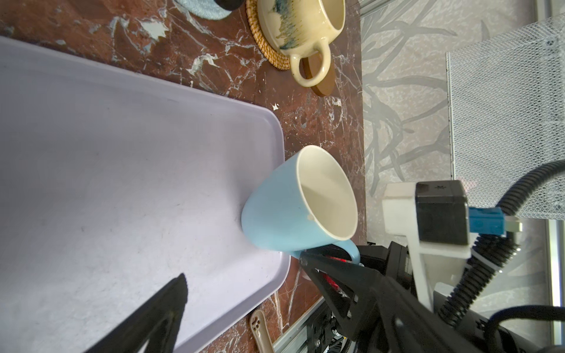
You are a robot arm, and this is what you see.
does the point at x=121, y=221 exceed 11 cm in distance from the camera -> Yes
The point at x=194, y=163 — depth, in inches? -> It's 7.5 in away.
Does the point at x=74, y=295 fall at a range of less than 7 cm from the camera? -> No
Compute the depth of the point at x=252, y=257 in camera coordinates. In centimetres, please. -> Roughly 24.3 cm.
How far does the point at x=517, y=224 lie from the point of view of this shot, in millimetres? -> The camera is 114 mm from the point at x=517, y=224.
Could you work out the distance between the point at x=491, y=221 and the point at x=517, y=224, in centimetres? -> Around 1.1 cm.
